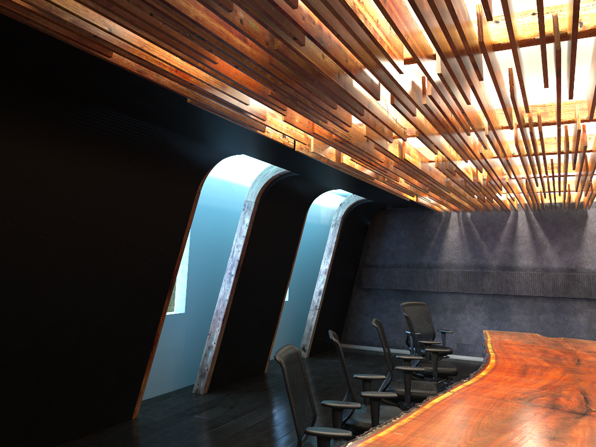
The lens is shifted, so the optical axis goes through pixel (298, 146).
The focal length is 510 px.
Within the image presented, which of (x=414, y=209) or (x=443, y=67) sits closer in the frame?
(x=443, y=67)

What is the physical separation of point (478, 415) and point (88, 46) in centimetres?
346

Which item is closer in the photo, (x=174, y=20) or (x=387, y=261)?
(x=174, y=20)

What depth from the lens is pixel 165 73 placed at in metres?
3.10

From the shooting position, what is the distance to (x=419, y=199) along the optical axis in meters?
9.02

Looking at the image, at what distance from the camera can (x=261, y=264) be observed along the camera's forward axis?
7765 millimetres

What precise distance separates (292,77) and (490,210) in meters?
8.15

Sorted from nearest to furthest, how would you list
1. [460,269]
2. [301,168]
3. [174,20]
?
1. [174,20]
2. [301,168]
3. [460,269]

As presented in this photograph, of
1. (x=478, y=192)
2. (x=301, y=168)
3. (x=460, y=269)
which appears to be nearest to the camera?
(x=301, y=168)

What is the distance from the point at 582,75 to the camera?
4702 mm

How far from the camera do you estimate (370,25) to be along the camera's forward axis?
8.11 feet

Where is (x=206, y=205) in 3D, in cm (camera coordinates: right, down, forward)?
(-148, 94, 828)

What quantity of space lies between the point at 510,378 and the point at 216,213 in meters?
5.12

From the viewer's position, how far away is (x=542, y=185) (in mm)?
6912

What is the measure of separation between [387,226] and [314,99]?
8431mm

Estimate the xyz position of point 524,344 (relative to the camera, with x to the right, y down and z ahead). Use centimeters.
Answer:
(305, 266, 688)

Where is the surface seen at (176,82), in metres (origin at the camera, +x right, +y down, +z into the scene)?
(-0.77, -0.40, 3.23)

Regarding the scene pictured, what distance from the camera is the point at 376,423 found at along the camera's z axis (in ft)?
13.3

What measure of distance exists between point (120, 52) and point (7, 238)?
7.69 ft

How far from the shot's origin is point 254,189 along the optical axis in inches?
291

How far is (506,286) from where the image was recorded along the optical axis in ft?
33.2

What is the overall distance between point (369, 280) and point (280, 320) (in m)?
2.34

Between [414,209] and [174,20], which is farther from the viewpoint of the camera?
[414,209]
